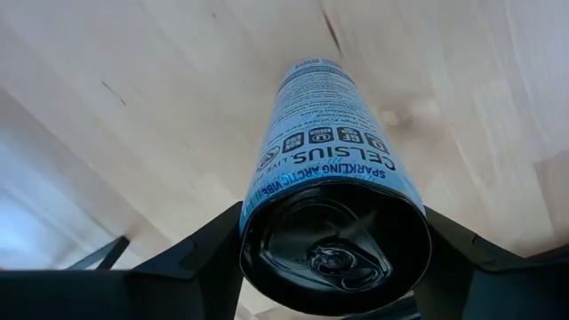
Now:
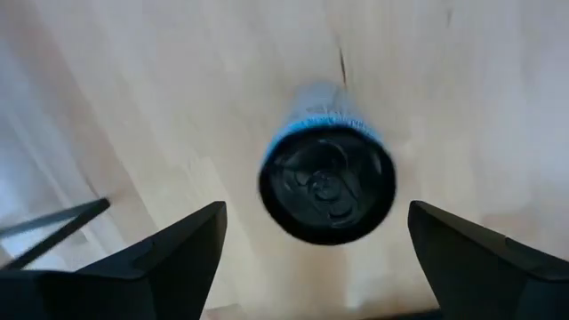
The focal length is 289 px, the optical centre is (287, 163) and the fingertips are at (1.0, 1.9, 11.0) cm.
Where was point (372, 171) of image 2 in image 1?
[390, 217]
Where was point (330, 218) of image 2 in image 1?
[346, 286]
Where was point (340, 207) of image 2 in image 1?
[357, 271]
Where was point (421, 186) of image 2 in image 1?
[459, 147]
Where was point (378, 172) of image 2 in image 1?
[399, 216]
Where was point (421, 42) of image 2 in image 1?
out of view
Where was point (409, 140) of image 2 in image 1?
[432, 95]
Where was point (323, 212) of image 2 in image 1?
[335, 284]
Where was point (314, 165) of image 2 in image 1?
[306, 235]
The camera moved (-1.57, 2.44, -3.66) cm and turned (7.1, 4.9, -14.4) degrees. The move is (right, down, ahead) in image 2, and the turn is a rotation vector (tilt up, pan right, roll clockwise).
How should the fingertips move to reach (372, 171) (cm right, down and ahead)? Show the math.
In image 1: (390, 217)
Lens distortion: small
Corrected for the turn = (390, 217) rotated by (-7.1, -4.9, 14.4) degrees = (345, 274)
Shift in y = 274 − 171 = 103 px
Pixels from centre = 274 − 163 = 111 px
Depth = (focal length × move down − pixels from centre × move ahead) / shift = (289 × 2.44 − 111 × (-3.66)) / 103 = (705.16 − (-406.26)) / 103 = 1111.42 / 103 = 10.8 cm
Right of the camera = (x − centre x) × depth / focal length = (372 − 287) × 10.8 / 289 = 3.2 cm
Down from the camera = (y − centre y) × depth / focal length = (171 − 163) × 10.8 / 289 = 0.3 cm
Offset = (right, down, depth) − fingertips = (3.2, 0.3, 10.8) − (1.0, 1.9, 11.0) = (2.2, -1.6, -0.2) cm
Is that point where the fingertips would close? maybe
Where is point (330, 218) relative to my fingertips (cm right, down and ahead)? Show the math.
In image 1: (346, 286)
Lens distortion: small
Corrected for the turn = (346, 286) rotated by (-7.1, -4.9, 14.4) degrees = (285, 338)
Shift in y = 338 − 218 = 120 px
Pixels from centre = 338 − 163 = 175 px
Depth = (focal length × move down − pixels from centre × move ahead) / shift = (289 × 2.44 − 175 × (-3.66)) / 120 = (705.16 − (-640.5)) / 120 = 1345.66 / 120 = 11.2 cm
Right of the camera = (x − centre x) × depth / focal length = (330 − 287) × 11.2 / 289 = 1.7 cm
Down from the camera = (y − centre y) × depth / focal length = (218 − 163) × 11.2 / 289 = 2.1 cm
Offset = (right, down, depth) − fingertips = (1.7, 2.1, 11.2) − (1.0, 1.9, 11.0) = (0.7, 0.2, 0.2) cm
Is that point where the fingertips would close? yes
